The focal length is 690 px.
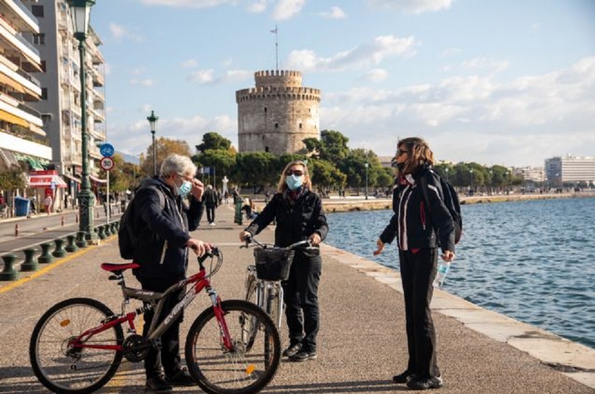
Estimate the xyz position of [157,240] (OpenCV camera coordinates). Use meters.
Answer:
(-1.04, 0.32, 5.11)

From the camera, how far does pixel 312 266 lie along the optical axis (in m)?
6.21

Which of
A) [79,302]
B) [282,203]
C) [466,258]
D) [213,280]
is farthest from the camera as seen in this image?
[466,258]

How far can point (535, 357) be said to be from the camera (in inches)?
237

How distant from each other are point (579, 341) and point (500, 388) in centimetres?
712

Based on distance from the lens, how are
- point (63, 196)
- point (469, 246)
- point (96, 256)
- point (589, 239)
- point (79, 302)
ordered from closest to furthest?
1. point (79, 302)
2. point (96, 256)
3. point (469, 246)
4. point (589, 239)
5. point (63, 196)

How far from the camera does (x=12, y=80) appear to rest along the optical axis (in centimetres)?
4216

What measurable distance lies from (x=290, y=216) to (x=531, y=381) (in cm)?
248

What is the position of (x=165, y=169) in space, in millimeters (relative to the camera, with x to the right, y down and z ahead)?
(-1017, -209, 5293)

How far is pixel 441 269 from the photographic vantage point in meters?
5.56

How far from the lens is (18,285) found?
1072 cm

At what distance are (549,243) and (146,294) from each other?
33753 millimetres

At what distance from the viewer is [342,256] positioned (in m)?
15.6

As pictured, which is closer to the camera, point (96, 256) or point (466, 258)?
point (96, 256)

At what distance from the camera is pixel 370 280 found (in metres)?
11.4

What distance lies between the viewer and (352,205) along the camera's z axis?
79.2 m

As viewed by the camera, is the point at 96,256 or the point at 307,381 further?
the point at 96,256

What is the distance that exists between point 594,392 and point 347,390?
177cm

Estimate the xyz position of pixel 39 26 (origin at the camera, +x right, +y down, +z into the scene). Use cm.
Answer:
(-2192, -1453, 5841)

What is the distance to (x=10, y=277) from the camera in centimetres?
1130

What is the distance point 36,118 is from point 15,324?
145 feet

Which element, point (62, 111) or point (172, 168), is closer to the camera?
point (172, 168)

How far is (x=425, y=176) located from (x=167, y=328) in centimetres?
231
